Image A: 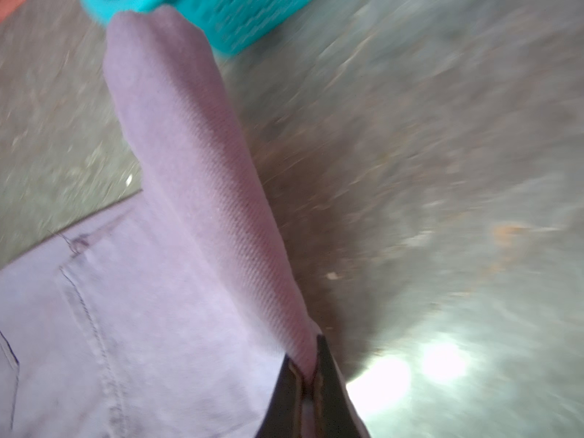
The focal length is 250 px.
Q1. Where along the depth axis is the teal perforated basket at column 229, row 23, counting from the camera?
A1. about 192 mm

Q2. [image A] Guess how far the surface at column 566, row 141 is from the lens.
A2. about 161 mm

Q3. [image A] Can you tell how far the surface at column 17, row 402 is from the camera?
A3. about 290 mm

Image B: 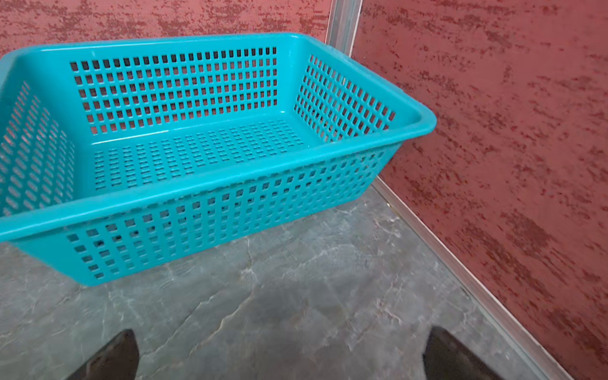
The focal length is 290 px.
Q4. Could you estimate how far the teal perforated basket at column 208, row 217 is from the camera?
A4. about 214 mm

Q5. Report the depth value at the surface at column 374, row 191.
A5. about 354 mm

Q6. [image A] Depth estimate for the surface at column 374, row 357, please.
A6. about 193 mm

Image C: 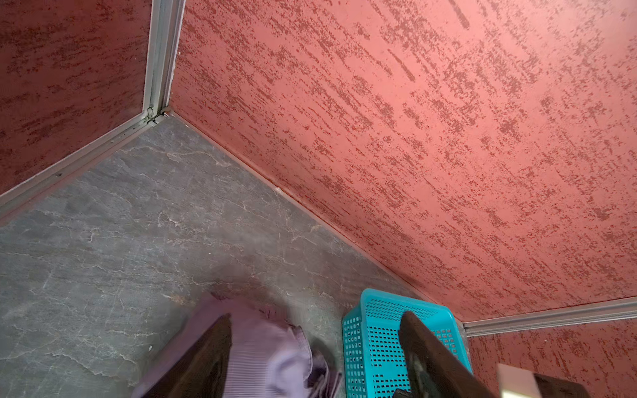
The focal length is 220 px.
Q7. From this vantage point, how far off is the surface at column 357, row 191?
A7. about 557 mm

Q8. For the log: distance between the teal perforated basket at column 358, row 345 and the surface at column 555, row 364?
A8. about 654 mm

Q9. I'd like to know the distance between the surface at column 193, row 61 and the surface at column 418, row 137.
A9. about 470 mm

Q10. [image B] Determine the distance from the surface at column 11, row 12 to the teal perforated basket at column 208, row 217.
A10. about 310 mm

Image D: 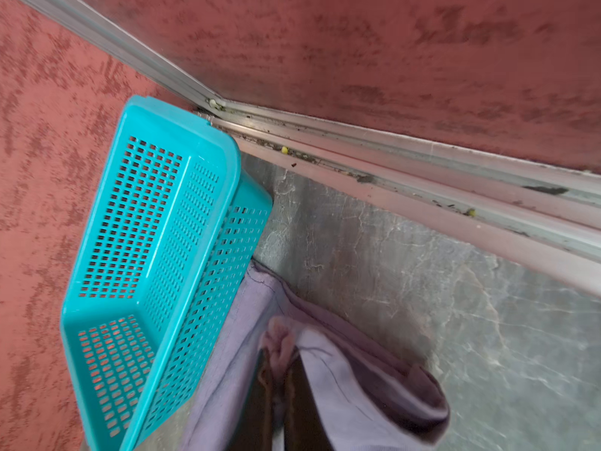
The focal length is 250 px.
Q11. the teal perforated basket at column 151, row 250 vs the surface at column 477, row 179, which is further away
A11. the teal perforated basket at column 151, row 250

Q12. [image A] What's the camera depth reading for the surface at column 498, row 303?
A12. about 170 mm

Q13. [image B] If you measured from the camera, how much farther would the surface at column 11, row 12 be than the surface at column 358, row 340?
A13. about 46 mm

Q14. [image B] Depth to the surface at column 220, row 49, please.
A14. about 362 mm

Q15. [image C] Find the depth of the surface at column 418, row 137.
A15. about 430 mm

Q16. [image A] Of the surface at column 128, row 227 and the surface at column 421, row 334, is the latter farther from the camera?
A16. no

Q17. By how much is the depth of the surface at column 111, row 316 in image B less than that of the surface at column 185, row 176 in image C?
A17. 258 mm

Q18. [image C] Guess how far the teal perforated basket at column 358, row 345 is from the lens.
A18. about 462 mm

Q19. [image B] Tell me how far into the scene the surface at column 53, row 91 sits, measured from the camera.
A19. about 281 mm

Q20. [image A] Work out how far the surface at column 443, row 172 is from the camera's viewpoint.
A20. about 183 mm

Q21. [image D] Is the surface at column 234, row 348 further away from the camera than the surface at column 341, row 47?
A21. yes

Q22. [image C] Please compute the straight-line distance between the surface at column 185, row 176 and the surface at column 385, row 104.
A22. about 418 mm

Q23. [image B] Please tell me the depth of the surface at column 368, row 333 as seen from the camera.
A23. about 231 mm

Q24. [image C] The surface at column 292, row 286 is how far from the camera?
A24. about 490 mm

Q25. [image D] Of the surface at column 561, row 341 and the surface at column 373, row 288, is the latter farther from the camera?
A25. yes

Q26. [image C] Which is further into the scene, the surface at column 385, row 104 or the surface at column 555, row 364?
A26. the surface at column 555, row 364

